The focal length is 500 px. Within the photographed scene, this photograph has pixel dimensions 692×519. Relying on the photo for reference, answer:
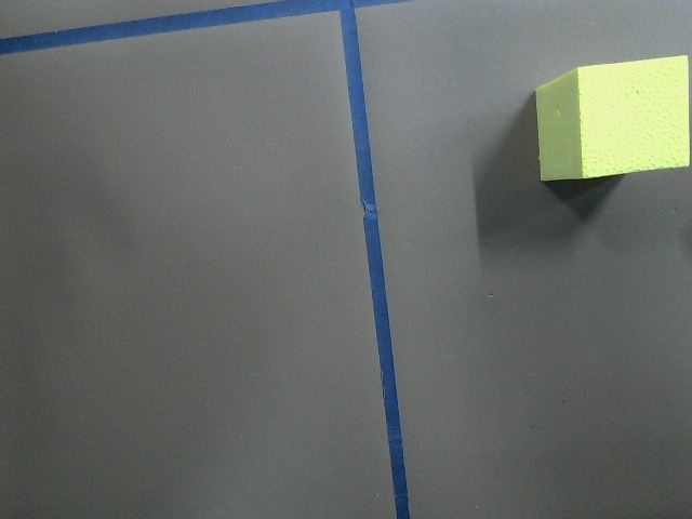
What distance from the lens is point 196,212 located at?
339 millimetres

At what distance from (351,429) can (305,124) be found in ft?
0.71

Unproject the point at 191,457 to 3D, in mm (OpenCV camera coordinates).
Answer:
(-112, 142, 365)

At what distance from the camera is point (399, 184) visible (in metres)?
0.34

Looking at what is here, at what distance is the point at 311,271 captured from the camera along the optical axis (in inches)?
13.57

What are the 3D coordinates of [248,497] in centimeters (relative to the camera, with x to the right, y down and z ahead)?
(-7.2, 17.3, 36.9)

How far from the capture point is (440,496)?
14.57 inches

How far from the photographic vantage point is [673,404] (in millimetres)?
359

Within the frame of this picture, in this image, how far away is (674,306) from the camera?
34.8cm

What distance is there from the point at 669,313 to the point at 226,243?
0.31 m

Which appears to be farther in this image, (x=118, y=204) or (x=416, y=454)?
(x=416, y=454)

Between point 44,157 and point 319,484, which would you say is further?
point 319,484

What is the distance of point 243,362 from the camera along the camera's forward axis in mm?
354

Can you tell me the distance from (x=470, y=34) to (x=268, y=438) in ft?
1.01

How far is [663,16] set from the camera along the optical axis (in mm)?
320

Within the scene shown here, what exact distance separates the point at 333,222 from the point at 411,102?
0.09 meters

